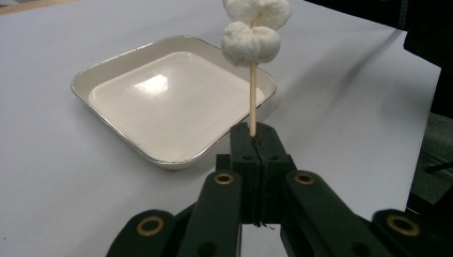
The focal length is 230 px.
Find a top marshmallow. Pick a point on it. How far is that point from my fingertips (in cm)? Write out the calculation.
Where the fingertips would meet: pixel (246, 144), depth ≈ 11.4 cm
Top marshmallow: pixel (269, 12), depth ≈ 11.6 cm
Forward = object depth − fingertip depth = 11.6 − 11.4 = 0.2 cm
Right of the fingertips ≈ 1.2 cm
Down from the fingertips ≈ -6.6 cm
Distance = √(forward² + right² + down²) = √(0.2² + 1.2² + (-6.6)²) = 6.7 cm
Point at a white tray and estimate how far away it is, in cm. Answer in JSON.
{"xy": [166, 92], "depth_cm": 23.2}
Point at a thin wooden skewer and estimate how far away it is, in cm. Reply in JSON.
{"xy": [253, 64], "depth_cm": 11.3}
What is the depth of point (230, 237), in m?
0.050
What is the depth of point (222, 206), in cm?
6.0
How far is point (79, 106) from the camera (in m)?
0.210
